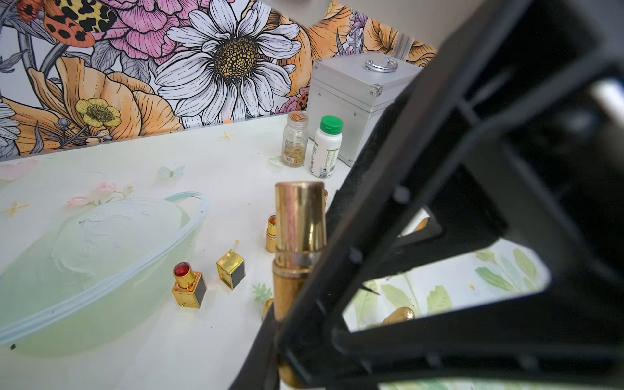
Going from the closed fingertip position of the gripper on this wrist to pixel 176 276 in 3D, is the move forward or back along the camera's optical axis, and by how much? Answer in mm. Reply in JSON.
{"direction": "forward", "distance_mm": 119}

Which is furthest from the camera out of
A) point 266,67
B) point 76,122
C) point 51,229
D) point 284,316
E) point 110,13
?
point 266,67

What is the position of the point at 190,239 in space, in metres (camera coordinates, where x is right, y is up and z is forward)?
(-0.163, -0.068, 0.312)

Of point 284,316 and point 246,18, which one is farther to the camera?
point 246,18

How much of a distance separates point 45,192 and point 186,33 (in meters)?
0.343

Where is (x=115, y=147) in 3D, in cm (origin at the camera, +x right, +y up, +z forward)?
(-36.5, 7.4, 42.3)

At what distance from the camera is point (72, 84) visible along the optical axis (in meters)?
0.383

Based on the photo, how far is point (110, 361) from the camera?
8.28 inches

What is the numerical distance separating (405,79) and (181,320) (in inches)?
20.58

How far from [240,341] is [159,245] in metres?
0.164

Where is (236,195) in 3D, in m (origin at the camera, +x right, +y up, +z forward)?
(-0.120, -0.012, 0.382)

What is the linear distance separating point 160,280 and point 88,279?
0.080 m

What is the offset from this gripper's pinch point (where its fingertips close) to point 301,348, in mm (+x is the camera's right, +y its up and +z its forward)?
(-1, 8, -34)

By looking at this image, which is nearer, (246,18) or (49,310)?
(49,310)

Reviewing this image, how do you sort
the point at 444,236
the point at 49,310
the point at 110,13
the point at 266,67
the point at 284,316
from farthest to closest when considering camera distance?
the point at 266,67 → the point at 110,13 → the point at 49,310 → the point at 444,236 → the point at 284,316

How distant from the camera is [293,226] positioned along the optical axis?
6.4cm

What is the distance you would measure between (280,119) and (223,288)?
17.12 inches

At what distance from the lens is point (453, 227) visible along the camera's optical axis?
87 mm

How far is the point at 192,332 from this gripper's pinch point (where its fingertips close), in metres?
0.208

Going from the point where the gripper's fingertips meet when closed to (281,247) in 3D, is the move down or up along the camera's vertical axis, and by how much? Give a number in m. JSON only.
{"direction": "up", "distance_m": 0.034}

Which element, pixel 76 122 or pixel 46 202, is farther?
pixel 76 122

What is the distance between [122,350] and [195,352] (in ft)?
0.227

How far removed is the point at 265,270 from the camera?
0.295m

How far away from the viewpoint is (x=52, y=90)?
0.374 meters

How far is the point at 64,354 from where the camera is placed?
20.9cm

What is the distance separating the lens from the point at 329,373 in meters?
0.058

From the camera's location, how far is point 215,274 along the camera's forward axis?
0.282 m
